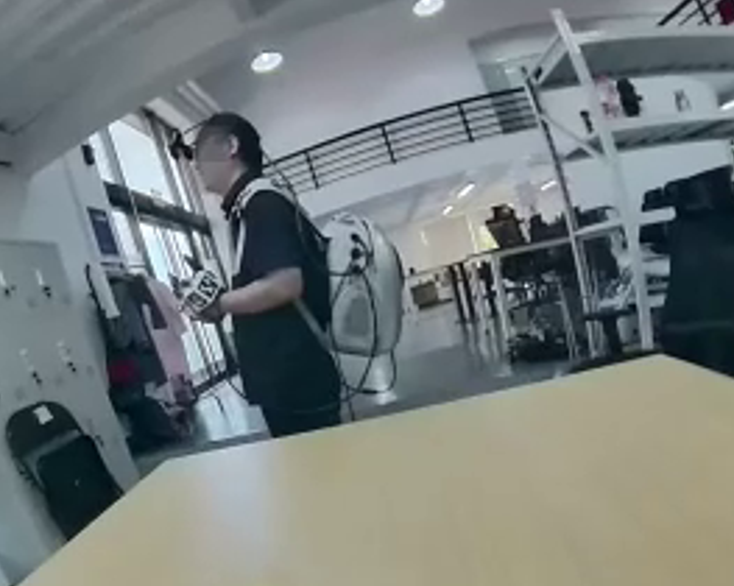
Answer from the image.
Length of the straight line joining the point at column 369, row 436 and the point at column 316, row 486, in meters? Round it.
0.17
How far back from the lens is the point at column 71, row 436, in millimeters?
1576
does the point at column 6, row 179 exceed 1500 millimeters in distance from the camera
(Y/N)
Y
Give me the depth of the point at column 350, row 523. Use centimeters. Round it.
41
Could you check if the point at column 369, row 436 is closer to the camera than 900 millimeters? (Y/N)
Y
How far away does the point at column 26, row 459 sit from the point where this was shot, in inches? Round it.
51
